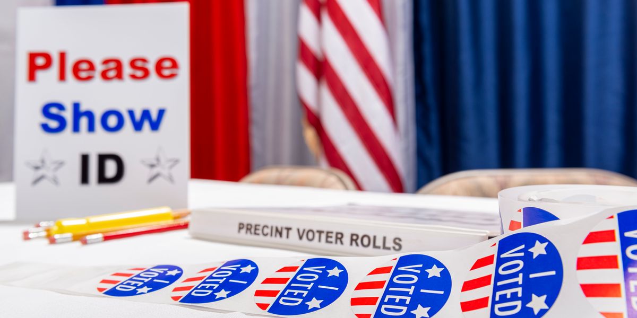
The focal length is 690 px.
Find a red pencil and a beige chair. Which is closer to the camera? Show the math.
Red pencil: pixel (133, 232), depth ≈ 83.4 cm
Beige chair: pixel (302, 177), depth ≈ 174.0 cm
Comparison: 83.4 < 174.0
Answer: red pencil
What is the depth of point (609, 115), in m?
2.275
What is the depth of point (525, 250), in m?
0.531
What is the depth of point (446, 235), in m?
0.671
